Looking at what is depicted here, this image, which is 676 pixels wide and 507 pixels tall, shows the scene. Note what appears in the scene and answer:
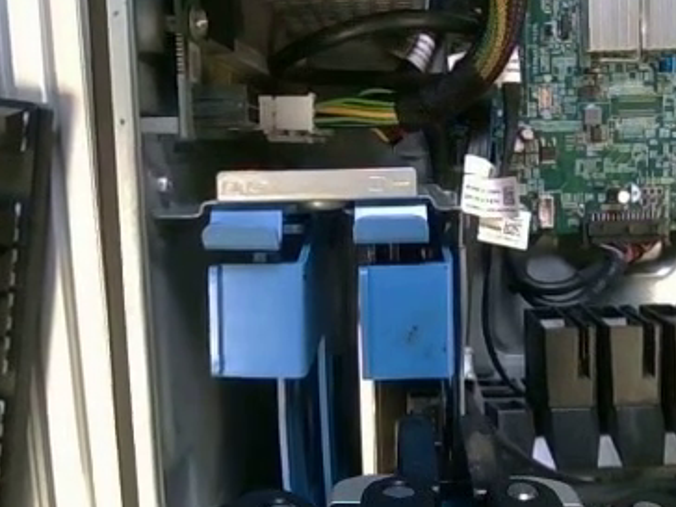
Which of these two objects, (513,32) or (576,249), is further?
(576,249)

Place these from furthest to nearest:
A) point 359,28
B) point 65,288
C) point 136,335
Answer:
point 65,288 > point 359,28 > point 136,335

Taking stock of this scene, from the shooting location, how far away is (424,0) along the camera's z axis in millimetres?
219

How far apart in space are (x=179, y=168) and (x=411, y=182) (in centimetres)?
5.8

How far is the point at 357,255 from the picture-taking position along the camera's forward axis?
16.9cm

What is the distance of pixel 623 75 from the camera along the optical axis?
0.285 m

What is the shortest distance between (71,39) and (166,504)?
0.763ft

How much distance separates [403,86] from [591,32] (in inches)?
3.56

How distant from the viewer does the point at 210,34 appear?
187 mm

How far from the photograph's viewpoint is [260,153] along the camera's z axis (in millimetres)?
217

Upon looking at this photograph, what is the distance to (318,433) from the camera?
212 mm

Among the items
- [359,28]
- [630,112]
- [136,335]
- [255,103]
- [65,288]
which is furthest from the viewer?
[65,288]

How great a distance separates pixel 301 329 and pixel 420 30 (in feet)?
0.338

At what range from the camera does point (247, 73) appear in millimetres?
213

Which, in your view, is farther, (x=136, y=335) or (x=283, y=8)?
(x=283, y=8)

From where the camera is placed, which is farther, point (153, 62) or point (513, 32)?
point (513, 32)

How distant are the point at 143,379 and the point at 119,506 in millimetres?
231

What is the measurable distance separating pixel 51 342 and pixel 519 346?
21.2cm

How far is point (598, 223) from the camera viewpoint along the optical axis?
29.3 cm

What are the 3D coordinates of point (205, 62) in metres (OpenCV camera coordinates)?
(-0.033, -0.049, 0.186)

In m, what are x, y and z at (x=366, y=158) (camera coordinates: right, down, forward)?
(0.010, -0.031, 0.236)

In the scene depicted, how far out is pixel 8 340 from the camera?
0.317 metres

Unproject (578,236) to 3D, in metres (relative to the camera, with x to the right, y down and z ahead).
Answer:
(0.100, -0.007, 0.298)
